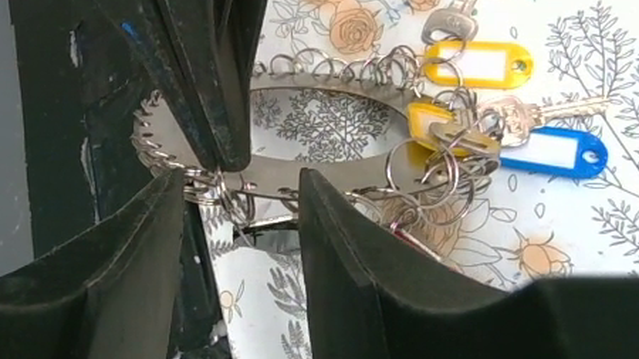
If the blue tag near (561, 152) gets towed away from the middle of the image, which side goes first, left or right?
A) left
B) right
B
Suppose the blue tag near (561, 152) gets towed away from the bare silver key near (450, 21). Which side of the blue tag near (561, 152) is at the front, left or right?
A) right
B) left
A
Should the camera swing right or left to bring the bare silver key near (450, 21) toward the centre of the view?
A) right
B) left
A
